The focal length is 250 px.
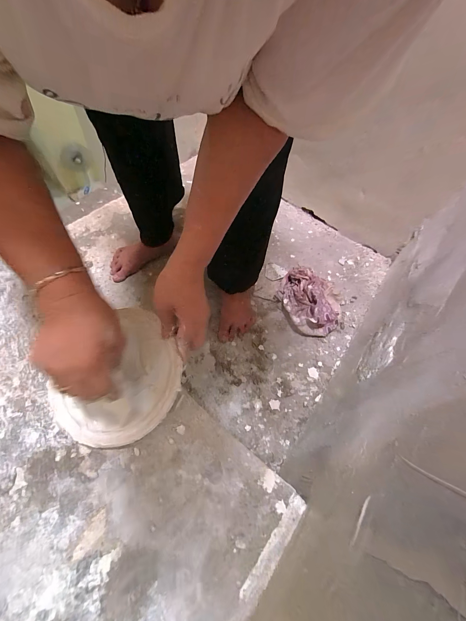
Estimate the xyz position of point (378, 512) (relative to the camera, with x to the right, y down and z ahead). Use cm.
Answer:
(11.2, 15.5, 20.1)

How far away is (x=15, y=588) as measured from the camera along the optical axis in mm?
262

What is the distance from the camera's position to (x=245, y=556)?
0.284 meters

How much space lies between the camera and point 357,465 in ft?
0.871

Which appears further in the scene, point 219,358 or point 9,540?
point 219,358

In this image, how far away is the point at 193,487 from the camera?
317 mm

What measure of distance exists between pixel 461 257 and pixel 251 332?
1.440 ft

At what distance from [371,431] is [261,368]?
1.200ft

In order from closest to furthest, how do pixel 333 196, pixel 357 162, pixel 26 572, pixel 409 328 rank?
pixel 26 572 < pixel 409 328 < pixel 357 162 < pixel 333 196

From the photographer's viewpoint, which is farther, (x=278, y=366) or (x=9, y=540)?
(x=278, y=366)

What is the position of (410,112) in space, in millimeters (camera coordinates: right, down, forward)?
(454, -508, 632)

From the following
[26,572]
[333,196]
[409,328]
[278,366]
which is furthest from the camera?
[333,196]

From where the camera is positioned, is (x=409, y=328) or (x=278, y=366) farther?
(x=278, y=366)

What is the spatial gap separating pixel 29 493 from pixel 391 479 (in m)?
0.382

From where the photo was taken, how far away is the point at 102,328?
261 millimetres

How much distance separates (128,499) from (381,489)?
27.6 cm

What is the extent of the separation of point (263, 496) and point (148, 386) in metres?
0.196

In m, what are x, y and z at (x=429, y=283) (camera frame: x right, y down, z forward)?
(0.324, -0.046, 0.418)

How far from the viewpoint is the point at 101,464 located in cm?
32.0

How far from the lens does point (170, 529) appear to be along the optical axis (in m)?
0.298

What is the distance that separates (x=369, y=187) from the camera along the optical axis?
74.0 centimetres

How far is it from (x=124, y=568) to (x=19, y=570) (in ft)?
0.346

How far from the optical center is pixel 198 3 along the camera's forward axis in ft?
0.452
